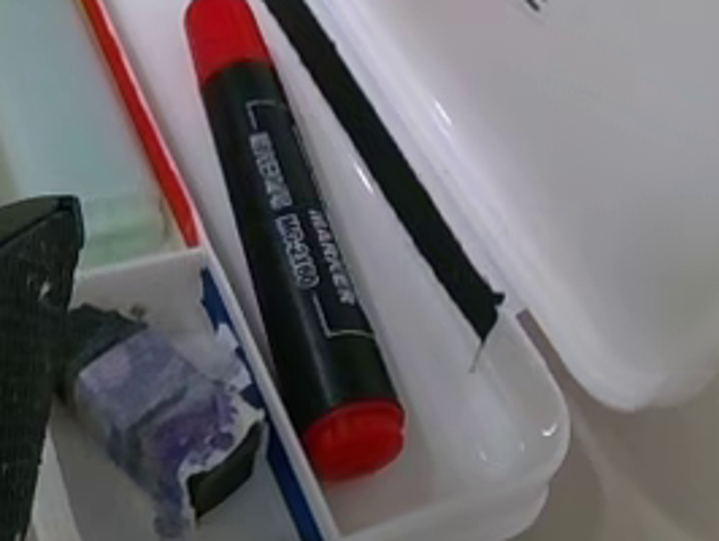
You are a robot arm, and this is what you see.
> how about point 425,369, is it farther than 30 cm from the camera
no
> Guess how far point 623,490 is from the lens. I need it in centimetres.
19.9
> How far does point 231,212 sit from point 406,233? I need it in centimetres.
3.9
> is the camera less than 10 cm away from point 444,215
no
